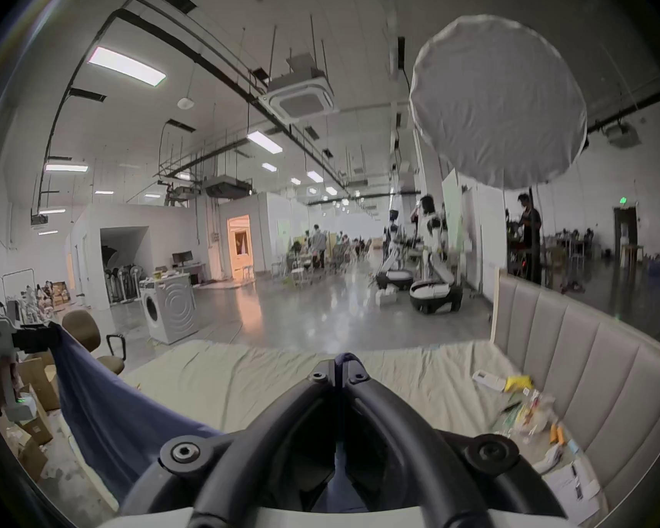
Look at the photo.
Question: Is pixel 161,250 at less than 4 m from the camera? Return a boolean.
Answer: false

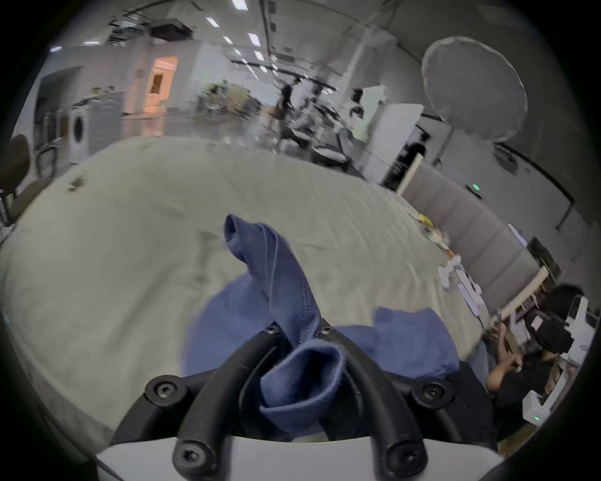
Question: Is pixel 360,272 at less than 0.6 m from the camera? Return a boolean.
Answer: true

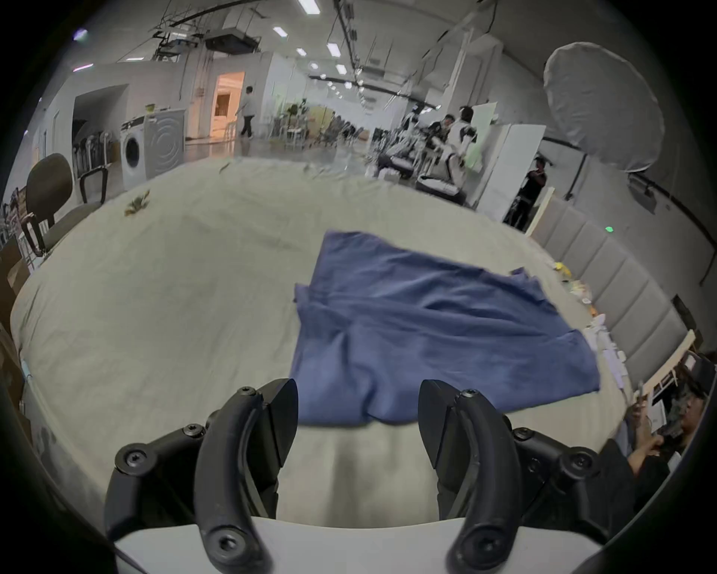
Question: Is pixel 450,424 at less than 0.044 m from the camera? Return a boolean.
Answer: false

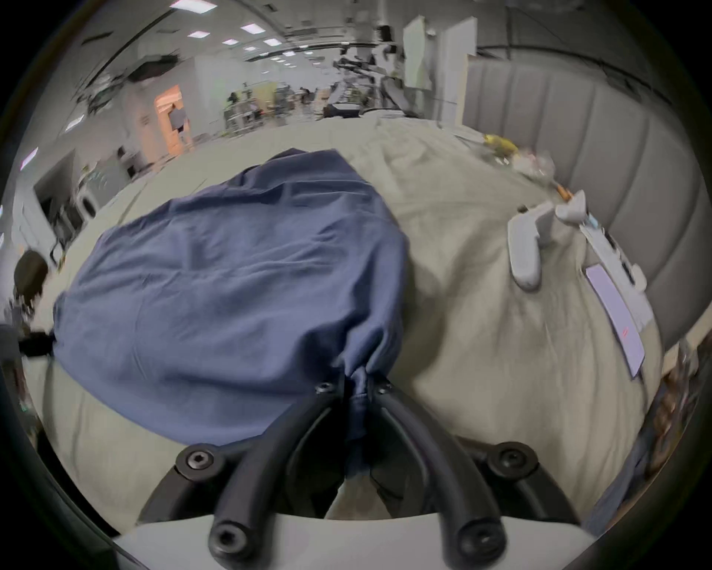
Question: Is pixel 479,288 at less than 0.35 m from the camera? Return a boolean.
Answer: true

